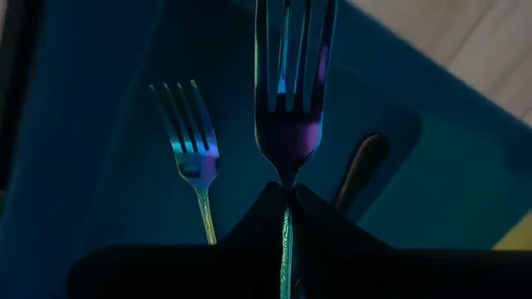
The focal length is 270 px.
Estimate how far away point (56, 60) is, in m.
0.125
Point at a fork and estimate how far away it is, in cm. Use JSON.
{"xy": [184, 112], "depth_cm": 14.5}
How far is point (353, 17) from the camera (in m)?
0.137
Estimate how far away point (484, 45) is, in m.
0.151
